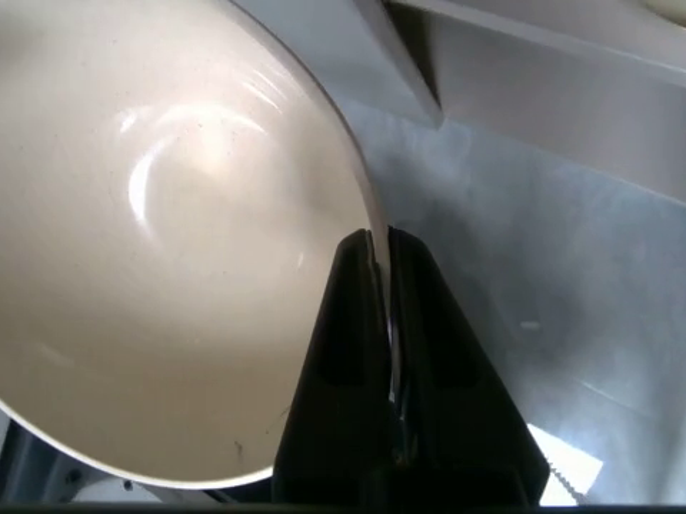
Answer this for the image: the spot at [645, 327] closer to the camera than the spot at [97, 46]?
A: No
B: Yes
Answer:
A
please estimate depth for the spot at [465, 116]
A: 27 centimetres
B: 56 centimetres
C: 13 centimetres
Answer:
B
Depth estimate for the spot at [167, 154], please.
A: 79 centimetres
B: 17 centimetres
C: 36 centimetres
D: 172 centimetres
Answer:
B
Along the viewing direction, how far away is the spot at [109, 396]?
A: 7 centimetres
B: 5 centimetres
C: 16 centimetres
D: 11 centimetres
Answer:
C
Compute the depth of the spot at [270, 200] in camera coordinates.
A: 16 centimetres
B: 10 centimetres
Answer:
A
Judging from the image, how far is the spot at [167, 154] from the spot at [270, 200]?
A: 14 centimetres
B: 8 centimetres
C: 4 centimetres
Answer:
C
